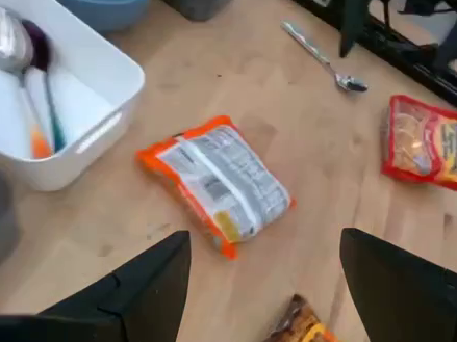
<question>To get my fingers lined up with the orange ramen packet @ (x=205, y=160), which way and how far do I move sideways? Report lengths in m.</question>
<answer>0.040 meters to the left</answer>
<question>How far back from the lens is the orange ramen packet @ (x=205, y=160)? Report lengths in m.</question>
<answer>Around 0.358 meters</answer>
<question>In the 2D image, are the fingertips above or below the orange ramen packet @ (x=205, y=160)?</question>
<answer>Below</answer>
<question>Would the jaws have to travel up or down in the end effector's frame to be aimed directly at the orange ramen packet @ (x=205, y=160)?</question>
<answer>Down</answer>
